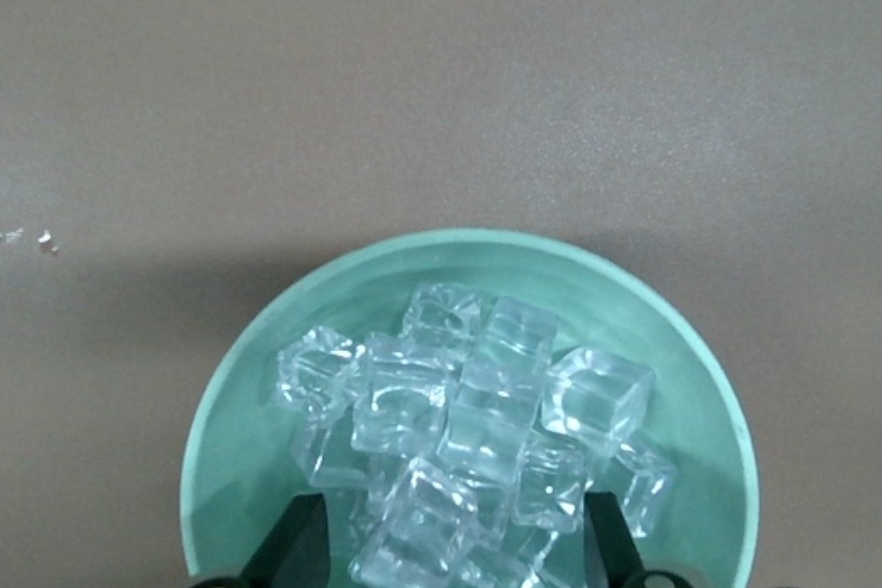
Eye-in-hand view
L/R of the pale green bowl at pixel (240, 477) w.r.t. gripper: left
the ice at pixel (597, 390) offset left or right of the gripper: right by 3.8cm
fingertip advance needed to reach the pale green bowl: 0.5cm
vertical gripper jog to the pale green bowl in wrist frame: up by 1.0cm
